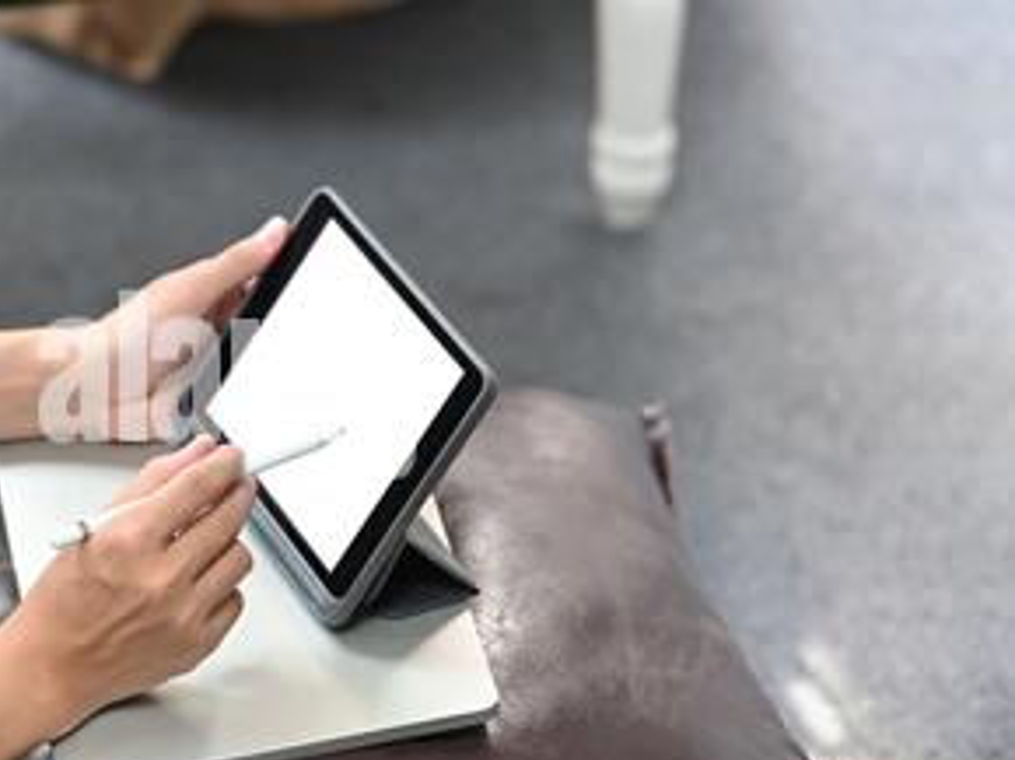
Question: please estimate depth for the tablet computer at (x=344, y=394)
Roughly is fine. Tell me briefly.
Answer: The z-distance from the camera to the tablet computer at (x=344, y=394) is 158cm.

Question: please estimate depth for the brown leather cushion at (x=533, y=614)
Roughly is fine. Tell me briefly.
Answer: The z-distance from the camera to the brown leather cushion at (x=533, y=614) is 161cm.

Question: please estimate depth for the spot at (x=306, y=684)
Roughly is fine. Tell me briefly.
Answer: The z-distance from the camera to the spot at (x=306, y=684) is 155cm.

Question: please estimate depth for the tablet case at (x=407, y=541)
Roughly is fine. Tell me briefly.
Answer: The z-distance from the camera to the tablet case at (x=407, y=541) is 157cm.

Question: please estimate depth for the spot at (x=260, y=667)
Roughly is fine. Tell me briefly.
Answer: The z-distance from the camera to the spot at (x=260, y=667) is 156cm.

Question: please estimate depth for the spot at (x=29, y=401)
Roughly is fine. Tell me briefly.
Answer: The z-distance from the camera to the spot at (x=29, y=401) is 169cm.

